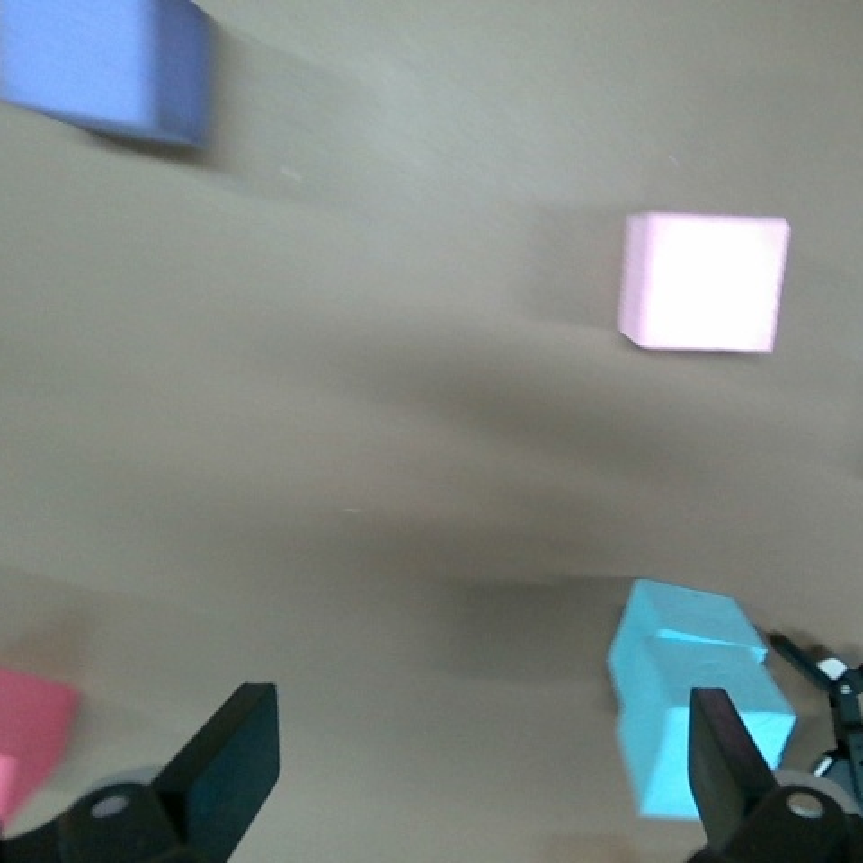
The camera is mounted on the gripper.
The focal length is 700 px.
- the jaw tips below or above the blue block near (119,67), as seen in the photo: below
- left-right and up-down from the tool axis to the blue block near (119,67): left 15.2 cm, up 19.9 cm
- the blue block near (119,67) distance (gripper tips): 28.1 cm
